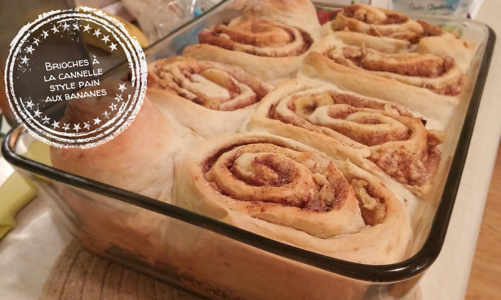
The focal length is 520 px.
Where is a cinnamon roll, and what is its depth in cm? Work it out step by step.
Pixel: (293, 197)
Opposite edges: (179, 161), (410, 233)
Size in pixels = √((410 − 179)² + (233 − 161)²) = 242 px
True size ≈ 10.0 cm
Depth = focal length × true size ÷ size in pixels = 520 × 10.0 ÷ 242 = 21.5 cm
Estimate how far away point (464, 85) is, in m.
0.288
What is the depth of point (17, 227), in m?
0.269
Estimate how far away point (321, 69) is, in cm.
29.5
